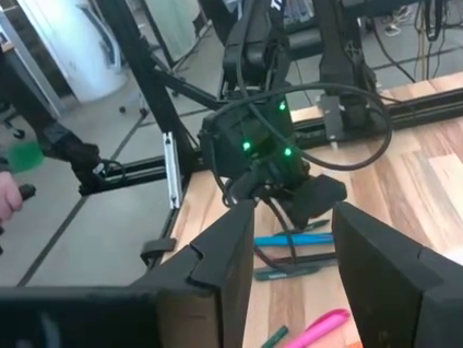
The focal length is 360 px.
[request] how far do the fingers have to go forward to get to the dark green pen at (283, 332)
I need it in millimeters. Digits only.
[reply] 217
[request] How far must the end effector travel sideways and vertically to aim directly at the pink pen at (336, 316), in millimeters?
[reply] 76 to the right / 260 down
[request] From what the wrist cam shows, up or down to be dead-on the dark green pen at (283, 332)?
[reply] down
